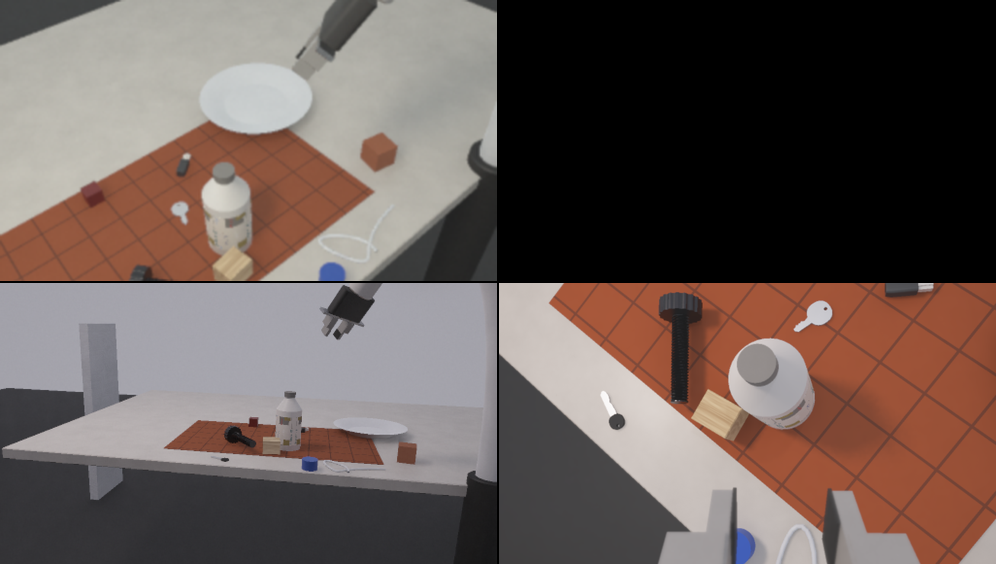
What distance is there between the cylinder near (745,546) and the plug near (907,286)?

31.7 centimetres

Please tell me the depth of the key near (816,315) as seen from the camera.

45.3 centimetres

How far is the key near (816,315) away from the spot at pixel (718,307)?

11.5 centimetres

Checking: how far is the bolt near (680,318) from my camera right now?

45.8 centimetres

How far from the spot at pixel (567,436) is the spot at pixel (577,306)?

90.2 centimetres

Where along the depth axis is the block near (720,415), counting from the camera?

43.0 centimetres

